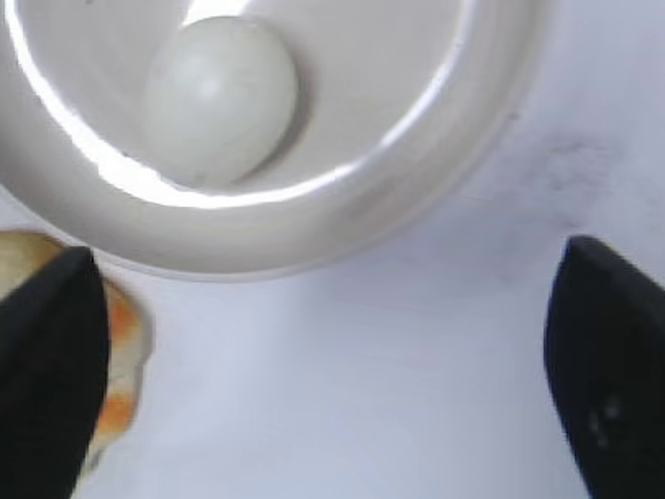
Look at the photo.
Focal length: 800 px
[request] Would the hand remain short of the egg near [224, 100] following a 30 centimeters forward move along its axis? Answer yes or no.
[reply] No.
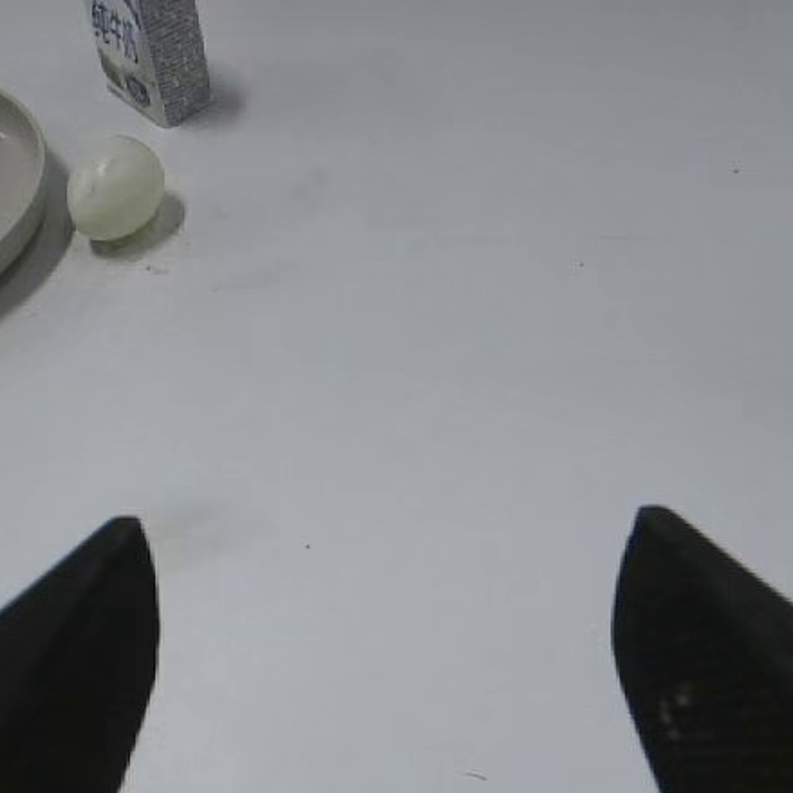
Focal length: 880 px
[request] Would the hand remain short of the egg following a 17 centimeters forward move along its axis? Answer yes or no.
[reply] Yes.
